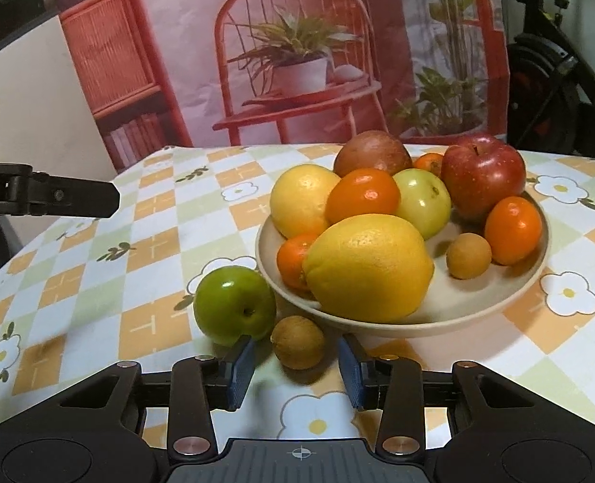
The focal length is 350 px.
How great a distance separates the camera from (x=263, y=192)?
36.4 cm

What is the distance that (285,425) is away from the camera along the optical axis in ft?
0.491

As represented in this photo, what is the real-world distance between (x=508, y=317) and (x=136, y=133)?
2.804 ft

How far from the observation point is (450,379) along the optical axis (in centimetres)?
8.5

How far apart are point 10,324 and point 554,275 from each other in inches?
18.36

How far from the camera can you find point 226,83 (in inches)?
31.33

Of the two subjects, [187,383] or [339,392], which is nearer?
[187,383]

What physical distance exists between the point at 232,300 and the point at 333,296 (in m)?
0.051

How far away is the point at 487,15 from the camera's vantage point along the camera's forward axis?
0.836 meters

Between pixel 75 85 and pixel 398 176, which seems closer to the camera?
pixel 398 176

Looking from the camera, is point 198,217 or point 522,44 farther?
point 522,44

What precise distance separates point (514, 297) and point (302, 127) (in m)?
0.833

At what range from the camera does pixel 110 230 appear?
1.246ft

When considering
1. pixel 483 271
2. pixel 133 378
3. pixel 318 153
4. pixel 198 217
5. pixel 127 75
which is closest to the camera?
pixel 133 378

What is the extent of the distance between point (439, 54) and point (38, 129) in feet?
4.277

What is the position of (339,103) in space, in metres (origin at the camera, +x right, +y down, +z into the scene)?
(0.111, -0.369, 0.896)

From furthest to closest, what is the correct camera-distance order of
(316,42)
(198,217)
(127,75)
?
(316,42)
(127,75)
(198,217)

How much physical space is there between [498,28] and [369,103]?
0.551 m

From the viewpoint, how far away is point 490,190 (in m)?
0.195

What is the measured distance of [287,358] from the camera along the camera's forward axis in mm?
160

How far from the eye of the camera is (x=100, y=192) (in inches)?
6.40

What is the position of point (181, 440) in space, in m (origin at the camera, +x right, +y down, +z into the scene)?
(-0.022, 0.038, 0.058)

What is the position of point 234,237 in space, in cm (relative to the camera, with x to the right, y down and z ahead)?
(-5.4, -0.4, 30.1)
